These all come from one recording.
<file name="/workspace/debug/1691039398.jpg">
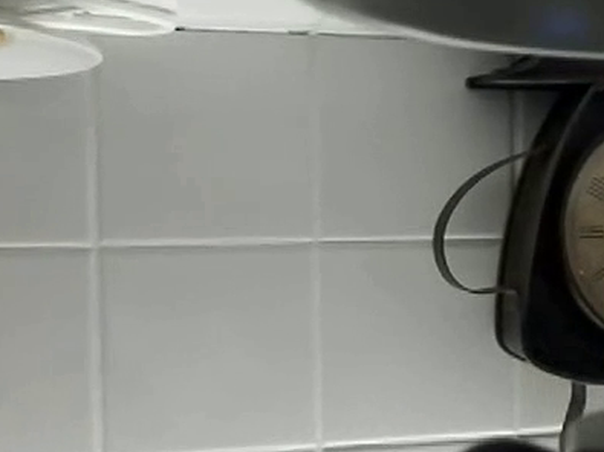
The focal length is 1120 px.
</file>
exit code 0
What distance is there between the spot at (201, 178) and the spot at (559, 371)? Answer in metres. 0.212 m
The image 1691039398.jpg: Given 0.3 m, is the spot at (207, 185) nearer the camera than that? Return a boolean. False
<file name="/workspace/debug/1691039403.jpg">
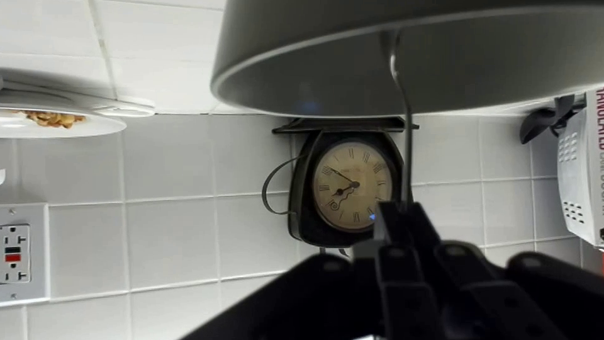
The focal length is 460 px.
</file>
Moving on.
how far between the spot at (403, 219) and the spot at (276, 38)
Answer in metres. 0.076 m
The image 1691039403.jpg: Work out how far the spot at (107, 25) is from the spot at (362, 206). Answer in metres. 0.431 m
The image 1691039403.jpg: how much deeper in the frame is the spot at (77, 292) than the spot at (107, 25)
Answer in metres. 0.281 m
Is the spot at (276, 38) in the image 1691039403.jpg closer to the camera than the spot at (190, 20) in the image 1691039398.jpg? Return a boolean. True
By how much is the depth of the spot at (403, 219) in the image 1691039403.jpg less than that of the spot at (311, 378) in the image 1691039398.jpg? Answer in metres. 0.455 m
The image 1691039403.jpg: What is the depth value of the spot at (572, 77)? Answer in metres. 0.177 m
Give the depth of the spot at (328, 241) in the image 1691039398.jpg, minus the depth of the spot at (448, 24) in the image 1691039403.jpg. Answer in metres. 0.401 m
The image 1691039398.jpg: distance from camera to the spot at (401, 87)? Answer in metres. 0.608 m
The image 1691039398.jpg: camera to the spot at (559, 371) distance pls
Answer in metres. 0.573 m
